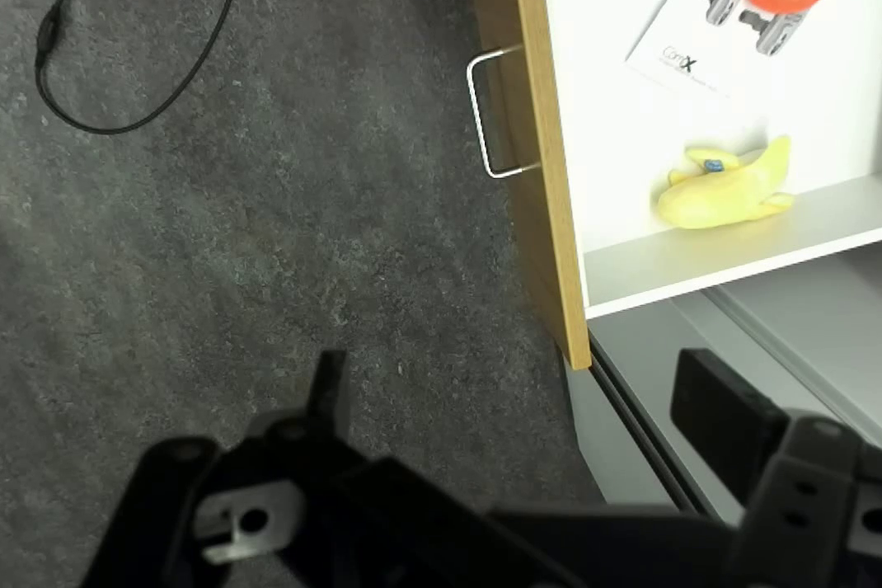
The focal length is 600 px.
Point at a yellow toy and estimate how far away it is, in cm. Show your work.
Position in the image: (727, 188)
Edges: (719, 149), (729, 224)
Span in the image = √((729 − 719)² + (224 − 149)²) = 76 px
Actual span ≈ 7.1 cm
Distance = focal length × actual span / span in the image = 600 × 7.1 / 76 = 56.1 cm
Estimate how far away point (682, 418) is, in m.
0.16
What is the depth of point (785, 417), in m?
0.13
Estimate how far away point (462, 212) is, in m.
1.44
